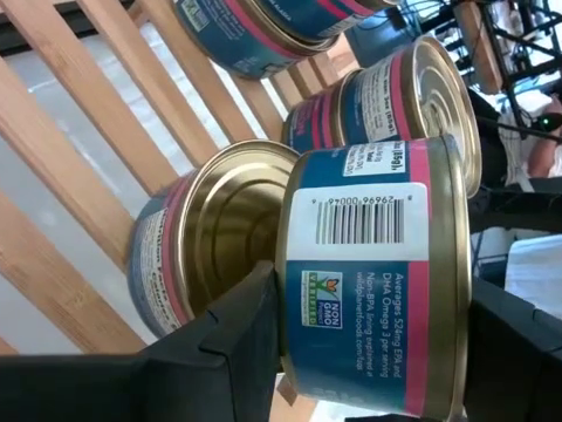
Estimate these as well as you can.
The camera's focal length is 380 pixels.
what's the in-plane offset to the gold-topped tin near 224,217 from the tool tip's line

That's 0.043 m to the left and 0.011 m up.

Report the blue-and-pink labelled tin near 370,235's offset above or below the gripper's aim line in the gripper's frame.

The blue-and-pink labelled tin near 370,235 is 0.022 m up.

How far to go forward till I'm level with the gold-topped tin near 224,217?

0.024 m forward.

